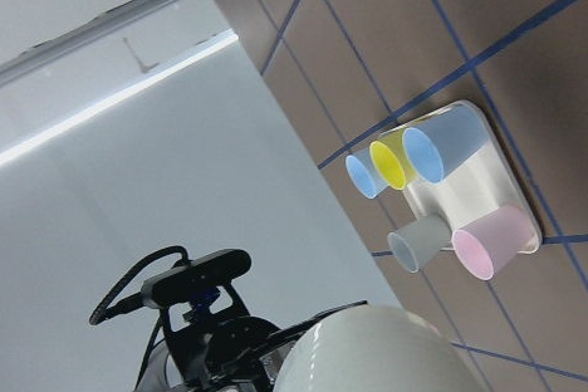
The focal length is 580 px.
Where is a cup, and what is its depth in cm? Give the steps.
Location: (486, 244)
Opposite edges: (462, 264), (520, 210)
Size in the image = sqrt((520 - 462)^2 + (264 - 210)^2) = 79 px
Real size ≈ 10.3 cm
Distance from the camera = focal length * real size / size in the image = 580 * 10.3 / 79 = 75.6 cm
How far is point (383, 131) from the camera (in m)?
0.944
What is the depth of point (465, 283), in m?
1.007
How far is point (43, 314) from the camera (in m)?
2.143
